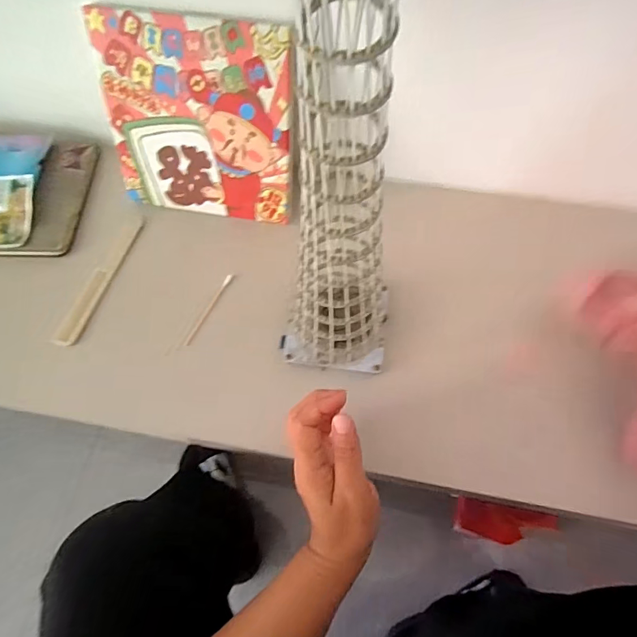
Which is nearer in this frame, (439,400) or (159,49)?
(159,49)

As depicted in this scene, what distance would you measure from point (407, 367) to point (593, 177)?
300mm

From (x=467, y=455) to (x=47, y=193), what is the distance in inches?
23.14

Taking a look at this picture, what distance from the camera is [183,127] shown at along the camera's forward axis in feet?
1.48

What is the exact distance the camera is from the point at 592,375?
0.49 metres

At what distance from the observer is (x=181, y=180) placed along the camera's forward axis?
49.0 centimetres

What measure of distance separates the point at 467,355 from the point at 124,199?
451 mm

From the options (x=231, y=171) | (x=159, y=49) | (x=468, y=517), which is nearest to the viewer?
(x=159, y=49)

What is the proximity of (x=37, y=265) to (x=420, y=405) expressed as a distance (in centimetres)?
47.1

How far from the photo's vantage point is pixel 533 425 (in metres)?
0.51

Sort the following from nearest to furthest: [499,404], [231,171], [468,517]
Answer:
[231,171] → [499,404] → [468,517]

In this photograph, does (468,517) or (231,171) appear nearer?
(231,171)

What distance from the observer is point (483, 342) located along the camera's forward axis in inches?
20.96

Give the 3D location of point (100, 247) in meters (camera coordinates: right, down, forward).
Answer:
(-0.248, -0.081, 0.497)

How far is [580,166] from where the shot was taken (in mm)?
495

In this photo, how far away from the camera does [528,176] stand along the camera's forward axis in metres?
0.52

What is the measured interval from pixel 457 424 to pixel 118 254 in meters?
0.44

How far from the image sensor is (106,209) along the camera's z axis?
20.20 inches

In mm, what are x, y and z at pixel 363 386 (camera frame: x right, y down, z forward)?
(55, 84, 537)

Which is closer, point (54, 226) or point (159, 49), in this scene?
point (159, 49)

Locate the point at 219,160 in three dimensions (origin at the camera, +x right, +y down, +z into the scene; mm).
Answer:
(-105, -169, 467)

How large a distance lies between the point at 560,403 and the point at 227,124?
1.555 ft

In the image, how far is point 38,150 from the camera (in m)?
0.53
